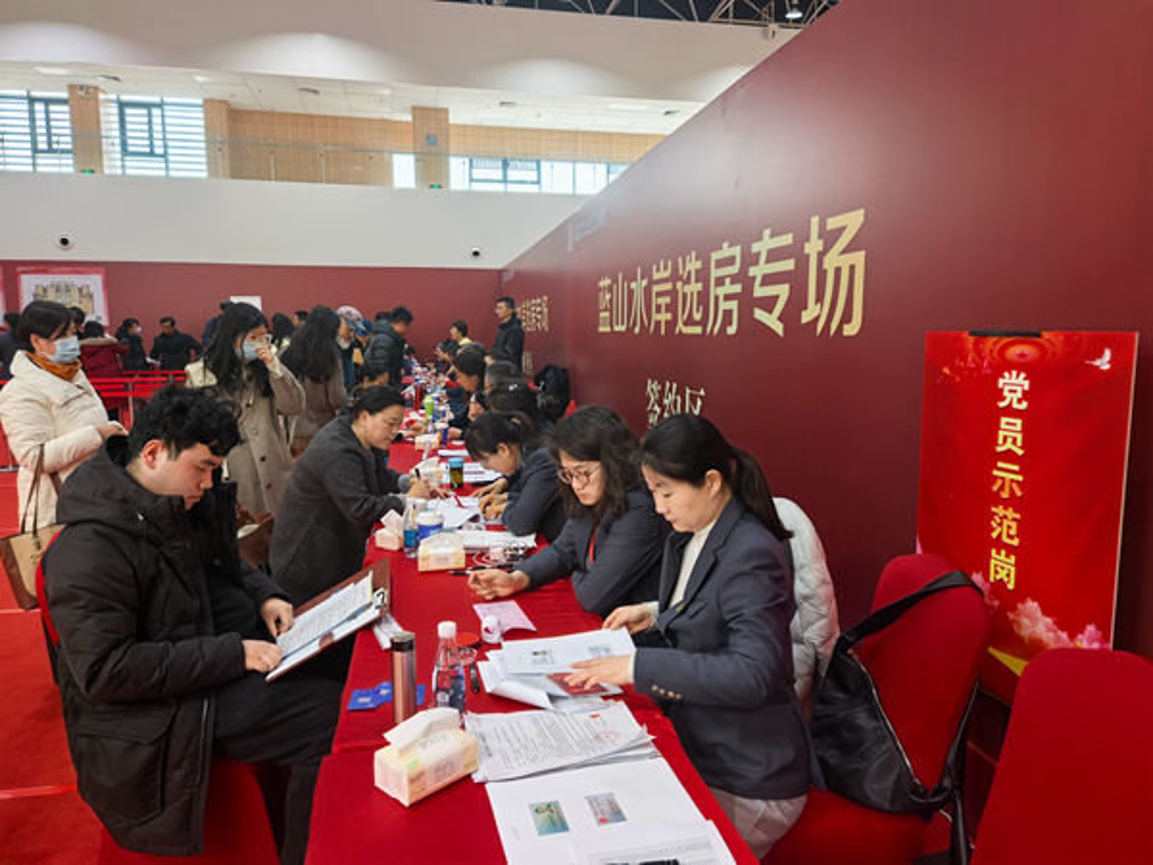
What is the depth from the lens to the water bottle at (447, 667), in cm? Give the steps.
Edge pixels: (449, 620), (449, 708)
True size across the view ≈ 16.3 cm
Size in pixels = 708 - 620 = 88 px
Focal length ≈ 800 px
Depth = focal length × true size / size in pixels = 800 × 16.3 / 88 = 148.2 cm
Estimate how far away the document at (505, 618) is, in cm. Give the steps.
Edge pixels: (473, 606), (536, 630)
True size across the view ≈ 17.9 cm
Size in pixels = √((536 - 473)² + (630 - 606)²) = 67 px
Depth = focal length × true size / size in pixels = 800 × 17.9 / 67 = 213.7 cm
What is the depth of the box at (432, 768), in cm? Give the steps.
Edge pixels: (373, 782), (478, 755)
True size across the view ≈ 17.8 cm
Size in pixels = √((478 - 373)² + (782 - 755)²) = 108 px
Depth = focal length × true size / size in pixels = 800 × 17.8 / 108 = 131.9 cm
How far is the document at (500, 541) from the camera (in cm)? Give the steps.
Edge pixels: (461, 541), (535, 541)
True size across the view ≈ 26.0 cm
Size in pixels = 535 - 461 = 74 px
Depth = focal length × true size / size in pixels = 800 × 26.0 / 74 = 281.1 cm
